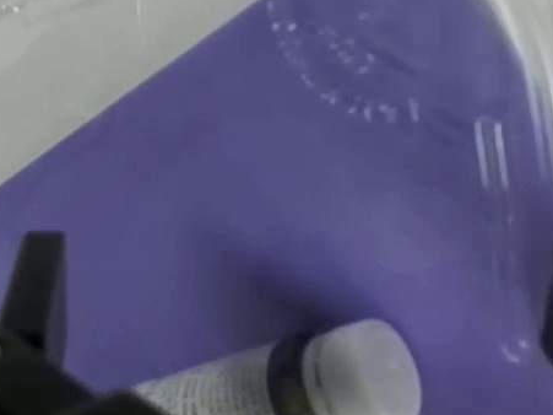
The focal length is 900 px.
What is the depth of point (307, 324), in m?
0.20
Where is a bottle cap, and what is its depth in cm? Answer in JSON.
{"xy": [359, 366], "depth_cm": 17.5}
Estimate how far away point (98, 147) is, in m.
0.23
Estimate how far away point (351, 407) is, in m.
0.17
